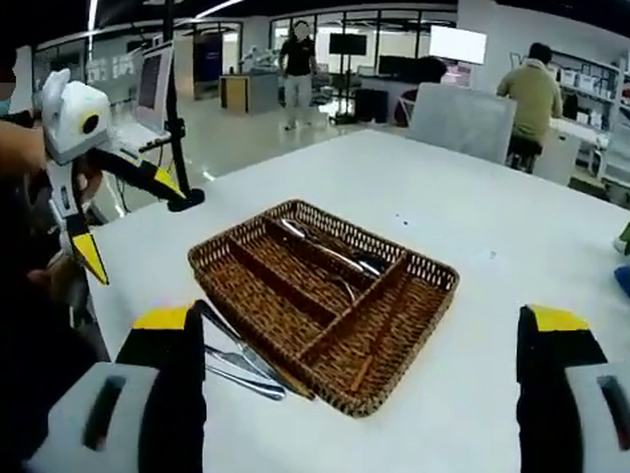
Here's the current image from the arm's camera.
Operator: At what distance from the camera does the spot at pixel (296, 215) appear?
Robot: The spot at pixel (296, 215) appears at a camera distance of 0.575 m.
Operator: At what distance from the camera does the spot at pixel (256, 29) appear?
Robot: The spot at pixel (256, 29) appears at a camera distance of 5.499 m.
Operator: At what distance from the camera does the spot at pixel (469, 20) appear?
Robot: The spot at pixel (469, 20) appears at a camera distance of 3.769 m.
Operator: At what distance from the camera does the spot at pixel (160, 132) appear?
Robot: The spot at pixel (160, 132) appears at a camera distance of 0.629 m.
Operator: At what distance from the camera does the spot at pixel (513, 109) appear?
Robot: The spot at pixel (513, 109) appears at a camera distance of 0.811 m.
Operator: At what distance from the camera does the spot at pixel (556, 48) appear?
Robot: The spot at pixel (556, 48) appears at a camera distance of 2.779 m.
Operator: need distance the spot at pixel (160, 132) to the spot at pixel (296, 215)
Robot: Going straight from the spot at pixel (160, 132) to the spot at pixel (296, 215) covers 0.437 m.
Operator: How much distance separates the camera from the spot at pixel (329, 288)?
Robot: Measured from the camera, the spot at pixel (329, 288) is 0.430 m away.
